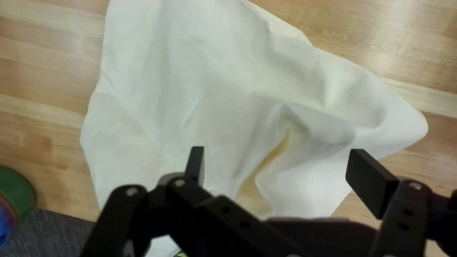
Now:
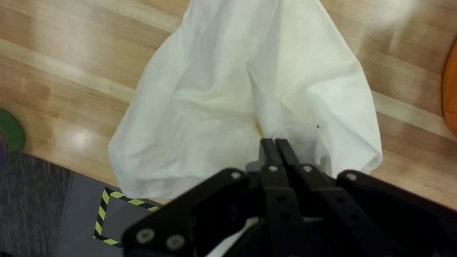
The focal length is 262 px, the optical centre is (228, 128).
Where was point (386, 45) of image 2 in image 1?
out of view
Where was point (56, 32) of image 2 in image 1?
[45, 74]
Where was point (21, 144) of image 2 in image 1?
[33, 201]
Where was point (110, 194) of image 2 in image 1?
hidden
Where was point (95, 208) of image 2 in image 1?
hidden
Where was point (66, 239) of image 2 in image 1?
hidden
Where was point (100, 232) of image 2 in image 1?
hidden
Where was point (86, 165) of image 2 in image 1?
hidden
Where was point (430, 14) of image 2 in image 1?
out of view
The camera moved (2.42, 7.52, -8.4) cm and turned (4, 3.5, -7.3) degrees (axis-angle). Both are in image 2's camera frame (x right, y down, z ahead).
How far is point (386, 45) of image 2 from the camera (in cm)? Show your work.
Match in image 1: out of view, so can't triangulate
Depth ≈ 37.1 cm
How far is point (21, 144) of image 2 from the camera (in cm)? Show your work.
Match in image 1: (33, 201)
Lens distortion: small
Without the rotation = (33, 201) rotated by (-4, -3.5, 7.3) degrees = (-7, 197)
Parallax in y = 197 − 144 = 53 px
Pixels from centre = 197 − 128 = 69 px
Depth = (focal length × move down − pixels from centre × move ahead) ÷ parallax = (262 × 7.52 − 69 × (-8.4)) ÷ 53 = (1970.24 − (-579.6)) ÷ 53 = 2549.84 ÷ 53 = 48.1 cm
